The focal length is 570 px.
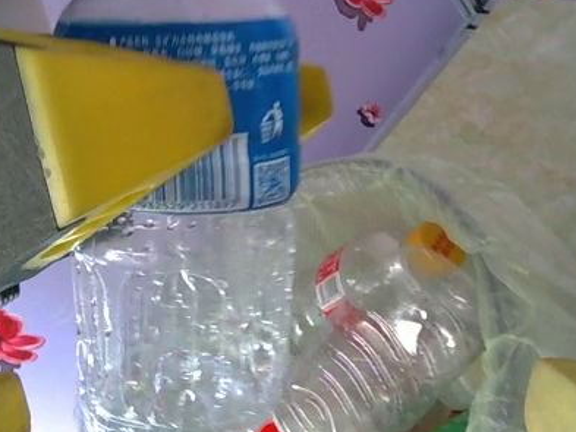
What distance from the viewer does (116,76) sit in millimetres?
105

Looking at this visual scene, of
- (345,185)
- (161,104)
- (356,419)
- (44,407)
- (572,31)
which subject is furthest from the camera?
(44,407)

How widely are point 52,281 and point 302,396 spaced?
52.2 cm

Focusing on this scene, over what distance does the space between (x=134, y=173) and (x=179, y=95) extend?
0.058 ft

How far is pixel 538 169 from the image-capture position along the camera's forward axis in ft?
1.979

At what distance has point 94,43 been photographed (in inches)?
4.80

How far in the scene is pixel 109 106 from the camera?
0.105 meters

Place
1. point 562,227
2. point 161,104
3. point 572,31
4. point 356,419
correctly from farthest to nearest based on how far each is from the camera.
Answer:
point 572,31, point 562,227, point 356,419, point 161,104

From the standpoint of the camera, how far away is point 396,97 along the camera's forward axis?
2.840 feet

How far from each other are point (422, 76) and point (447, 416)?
0.674m

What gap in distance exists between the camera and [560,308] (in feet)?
0.725

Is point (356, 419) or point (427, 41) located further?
point (427, 41)

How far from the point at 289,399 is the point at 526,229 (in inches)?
5.67

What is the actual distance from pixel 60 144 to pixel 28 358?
29.06 inches

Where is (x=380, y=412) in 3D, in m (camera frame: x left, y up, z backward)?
(-0.044, -0.094, -0.284)

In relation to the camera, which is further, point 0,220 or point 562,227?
point 562,227

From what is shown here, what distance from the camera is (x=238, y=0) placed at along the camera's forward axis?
124mm

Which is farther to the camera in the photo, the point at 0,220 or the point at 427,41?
the point at 427,41

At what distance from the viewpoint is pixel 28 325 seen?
730 mm

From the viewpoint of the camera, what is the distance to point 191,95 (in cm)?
11.1

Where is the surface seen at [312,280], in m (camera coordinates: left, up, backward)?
(-0.017, -0.045, -0.409)

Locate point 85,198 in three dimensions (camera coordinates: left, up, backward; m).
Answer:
(0.038, 0.003, -0.106)

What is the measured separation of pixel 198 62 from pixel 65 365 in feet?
2.476
